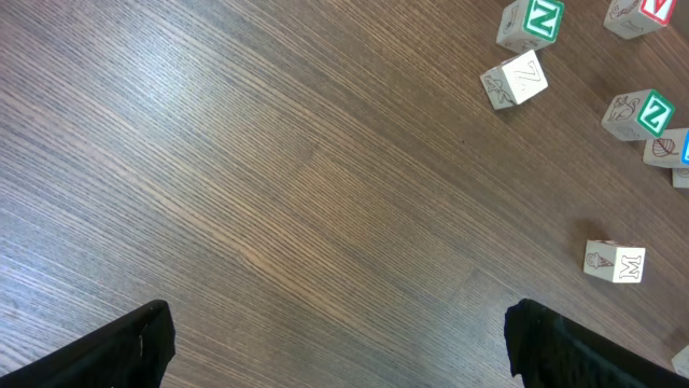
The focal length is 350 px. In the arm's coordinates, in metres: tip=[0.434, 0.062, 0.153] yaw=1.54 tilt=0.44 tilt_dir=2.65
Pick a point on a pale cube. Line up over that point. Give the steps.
Pale cube: at (614, 262)
Spot straight below the gripper: (297, 227)
Offset right in the image ≈ 0.258 m
Offset up in the image ≈ -0.031 m
Image right, in the arm's axes = (cos(yaw), sin(yaw)) = (cos(1.54), sin(1.54)) = (0.031, 1.000)
Image up, in the arm's axes = (-sin(yaw), cos(yaw)) = (-1.000, 0.031)
Move = offset right × image right + offset up × image up = 0.258 × (0.031, 1.000) + (-0.031) × (-1.000, 0.031) = (0.039, 0.257) m
New position = tip + move = (0.434, 0.062) + (0.039, 0.257) = (0.473, 0.319) m
Distance to move = √(0.039² + 0.257²) = 0.260 m
Lined up before moving (within 0.02 m)? 0.260 ≥ 0.02, so no
